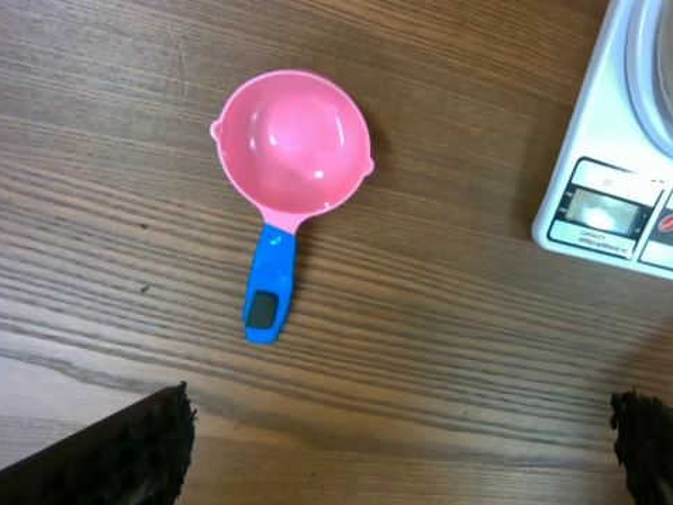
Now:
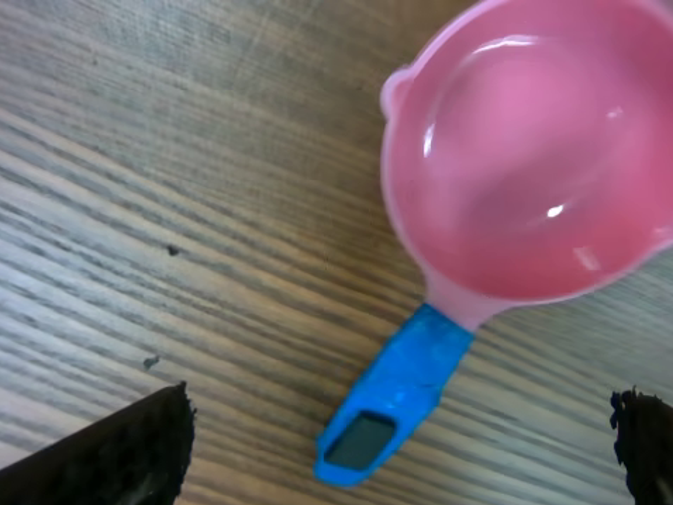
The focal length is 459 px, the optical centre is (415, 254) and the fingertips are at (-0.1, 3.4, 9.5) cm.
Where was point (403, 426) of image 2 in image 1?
[281, 297]
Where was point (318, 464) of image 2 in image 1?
[246, 331]
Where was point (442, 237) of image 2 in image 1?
[268, 191]
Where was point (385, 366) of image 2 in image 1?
[258, 262]
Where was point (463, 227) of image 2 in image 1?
[282, 186]
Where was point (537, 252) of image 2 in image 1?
[313, 192]
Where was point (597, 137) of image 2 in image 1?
[329, 135]
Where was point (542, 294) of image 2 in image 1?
[319, 209]
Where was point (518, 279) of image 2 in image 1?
[307, 204]
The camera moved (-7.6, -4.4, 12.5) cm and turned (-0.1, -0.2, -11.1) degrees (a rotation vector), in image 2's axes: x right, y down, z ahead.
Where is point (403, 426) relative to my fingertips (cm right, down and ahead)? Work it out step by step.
Match in image 1: (281, 297)
Lens distortion: small
Corrected for the turn = (281, 297) rotated by (0.1, 0.2, 11.1) degrees = (277, 270)
Parallax in y = 270 - 426 = -156 px
Pixels from centre = 270 - 254 = 16 px
Depth = (focal length * move down - pixels from centre * move ahead) / parallax = (459 * (-4.4) - 16 * 12.5) / (-156) = (-2019.6 - 200) / (-156) = -2219.6 / (-156) = 14.2 cm
Right of the camera = (x - centre x) * depth / focal length = (403 - 415) * 14.2 / 459 = -0.4 cm
Down from the camera = (y - centre y) * depth / focal length = (426 - 254) * 14.2 / 459 = 5.3 cm
Offset = (right, down, depth) - fingertips = (-0.4, 5.3, 14.2) - (-0.1, 3.4, 9.5) = (-0.3, 1.9, 4.7) cm
Between the fingers? no
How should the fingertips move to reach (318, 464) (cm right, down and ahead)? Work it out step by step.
Match in image 1: (246, 331)
Lens distortion: small
Corrected for the turn = (246, 331) rotated by (0.1, 0.2, 11.1) degrees = (236, 296)
Parallax in y = 296 - 464 = -168 px
Pixels from centre = 296 - 254 = 42 px
Depth = (focal length * move down - pixels from centre * move ahead) / parallax = (459 * (-4.4) - 42 * 12.5) / (-168) = (-2019.6 - 525) / (-168) = -2544.6 / (-168) = 15.1 cm
Right of the camera = (x - centre x) * depth / focal length = (318 - 415) * 15.1 / 459 = -3.2 cm
Down from the camera = (y - centre y) * depth / focal length = (464 - 254) * 15.1 / 459 = 6.9 cm
Offset = (right, down, depth) - fingertips = (-3.2, 6.9, 15.1) - (-0.1, 3.4, 9.5) = (-3.1, 3.5, 5.6) cm
Between the fingers? no
